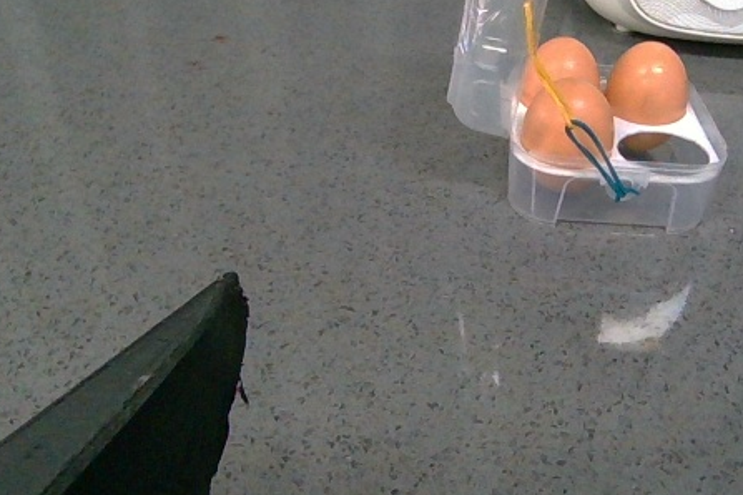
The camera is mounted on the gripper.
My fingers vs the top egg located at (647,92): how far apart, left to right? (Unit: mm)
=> 87 to the right
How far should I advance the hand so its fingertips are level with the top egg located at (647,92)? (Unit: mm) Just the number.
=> 227
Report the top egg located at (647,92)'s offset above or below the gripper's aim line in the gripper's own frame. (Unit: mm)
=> 67 down
